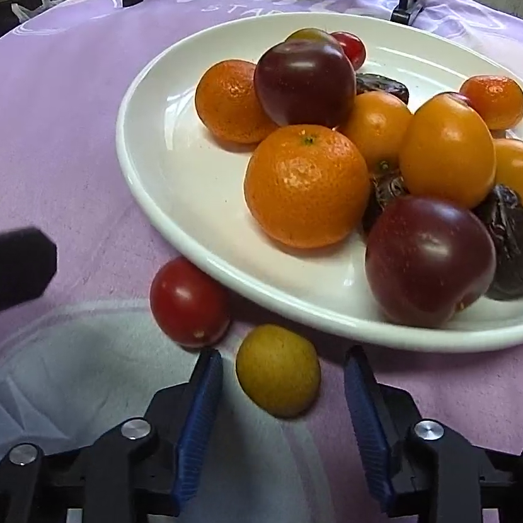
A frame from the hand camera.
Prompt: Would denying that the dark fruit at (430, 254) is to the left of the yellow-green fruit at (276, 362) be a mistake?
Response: no

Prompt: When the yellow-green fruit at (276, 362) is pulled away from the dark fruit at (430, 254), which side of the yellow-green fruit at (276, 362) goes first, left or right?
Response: left

